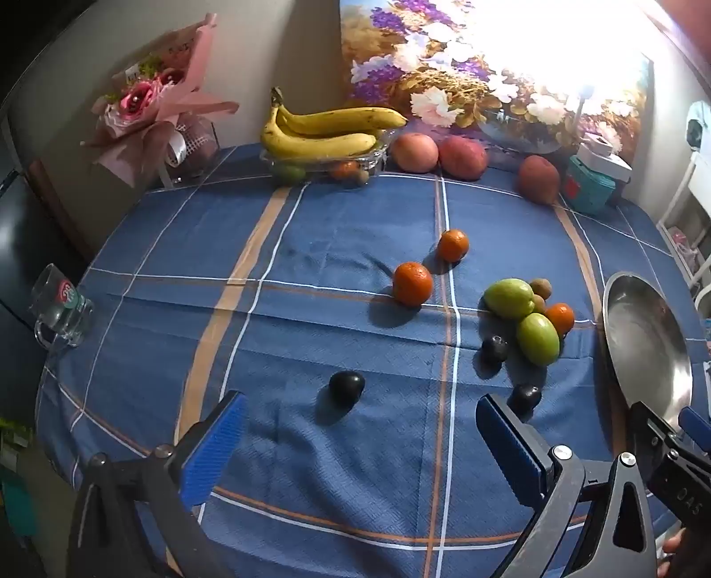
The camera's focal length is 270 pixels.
Query: Report the depth value at point (478, 219).
a) 0.323 m b) 0.101 m c) 0.181 m d) 0.578 m
Result: a
Query: Less than 0.1 m from the camera: is that where point (223, 303) is?
a) No b) Yes
Result: a
Query: please estimate depth for point (380, 221)
a) 0.175 m b) 0.601 m c) 1.114 m d) 0.324 m
Result: d
Query: camera to point (387, 105) distance pls
a) 0.359 m b) 0.221 m
Result: a
